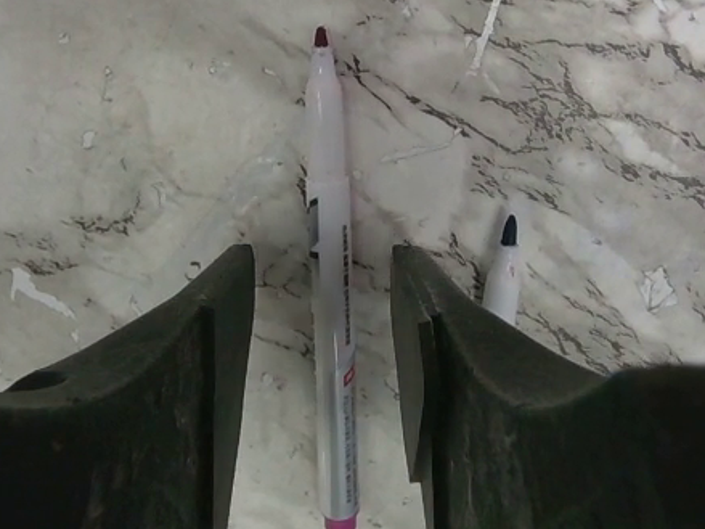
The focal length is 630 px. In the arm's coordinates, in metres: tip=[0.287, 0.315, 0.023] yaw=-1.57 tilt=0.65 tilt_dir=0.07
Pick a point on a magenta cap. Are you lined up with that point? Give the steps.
Magenta cap: at (339, 528)
Going straight down, the gripper lands at: (322, 255)
Gap right in the image ≈ 0.004 m
Gap up in the image ≈ -0.077 m
Image right, in the arm's axes = (cos(yaw), sin(yaw)) = (cos(-1.57), sin(-1.57)) = (0.001, -1.000)
Image up, in the arm's axes = (-sin(yaw), cos(yaw)) = (1.000, 0.001)
Move = gap right × image right + gap up × image up = 0.004 × (0.001, -1.000) + (-0.077) × (1.000, 0.001) = (-0.077, -0.004) m
Goal = tip + move = (0.287, 0.315) + (-0.077, -0.004) = (0.210, 0.311) m
Length of the move = √((-0.077)² + (-0.004)²) = 0.077 m
Lined up (within 0.02 m)? 0.077 ≥ 0.02, so no
